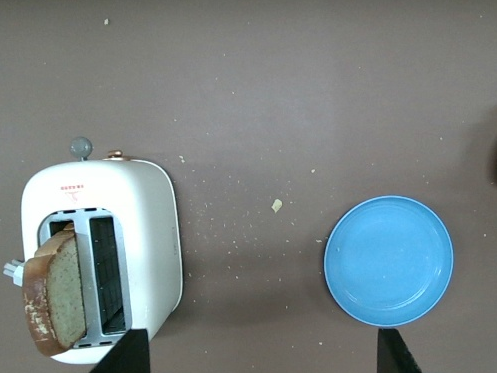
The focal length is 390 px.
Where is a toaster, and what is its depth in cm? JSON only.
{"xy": [116, 198], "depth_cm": 40.9}
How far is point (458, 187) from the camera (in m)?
0.60
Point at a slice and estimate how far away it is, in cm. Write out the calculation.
Position in the image: (51, 283)
Opposite edges: (46, 242), (59, 353)
Size in the image = sqrt((59 - 46)^2 + (353 - 242)^2) = 112 px
Real size ≈ 10.5 cm
Distance from the camera = focal length * real size / size in the image = 390 * 10.5 / 112 = 36.6 cm
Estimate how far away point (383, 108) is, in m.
0.59
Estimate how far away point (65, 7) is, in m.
0.55
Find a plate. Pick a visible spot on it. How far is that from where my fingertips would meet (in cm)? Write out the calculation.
Where the fingertips would meet: at (265, 336), depth ≈ 16.4 cm
Plate: at (389, 248), depth ≈ 59.3 cm
Ahead = object depth - fingertip depth = 59.3 - 16.4 = 42.9 cm
Right of the fingertips ≈ 16.3 cm
Down from the fingertips ≈ 2.7 cm
Distance = sqrt(ahead^2 + right^2 + down^2) = sqrt(42.9^2 + 16.3^2 + 2.7^2) = 46.0 cm
